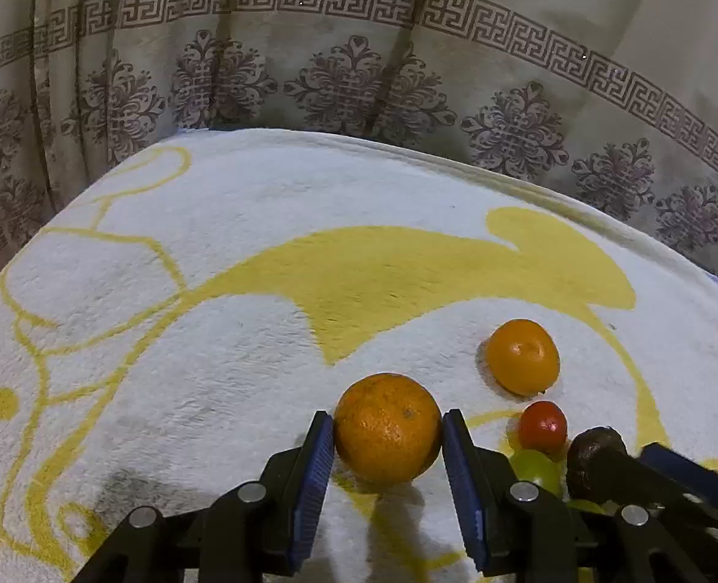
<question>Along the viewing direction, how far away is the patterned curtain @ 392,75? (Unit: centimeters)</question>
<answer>Around 36.3 centimeters.</answer>
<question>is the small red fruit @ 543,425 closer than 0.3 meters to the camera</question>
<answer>yes</answer>
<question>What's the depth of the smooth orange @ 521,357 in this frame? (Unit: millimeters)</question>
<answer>It's 170 millimeters away.</answer>
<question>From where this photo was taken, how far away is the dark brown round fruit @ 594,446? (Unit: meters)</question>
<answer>Estimated at 0.134 meters.</answer>
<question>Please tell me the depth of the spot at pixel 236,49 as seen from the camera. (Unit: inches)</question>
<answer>It's 13.8 inches away.</answer>
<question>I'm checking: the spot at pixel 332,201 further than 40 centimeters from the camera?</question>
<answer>no</answer>
